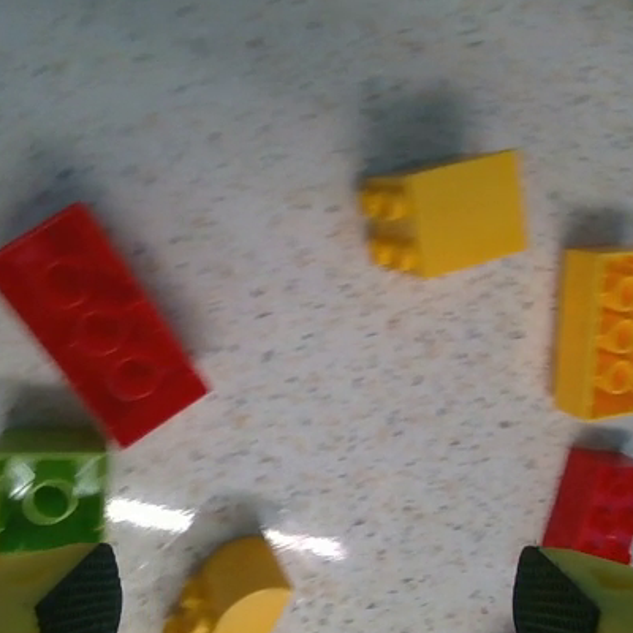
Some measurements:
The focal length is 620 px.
Which way must the red oblong brick at column 95, row 322 move to reach the yellow sloped brick at column 223, row 622, left or right?
right
The small green brick at column 49, row 496 stays where it is. Does the yellow sloped brick at column 223, row 622 need to be moved left or right to reach it?
left
in the photo, does the yellow sloped brick at column 223, row 622 have to go down or up to get to the red oblong brick at column 95, row 322?
up
To get to the small green brick at column 49, row 496, what vertical direction in the photo does the red oblong brick at column 95, row 322 need to move in?
down
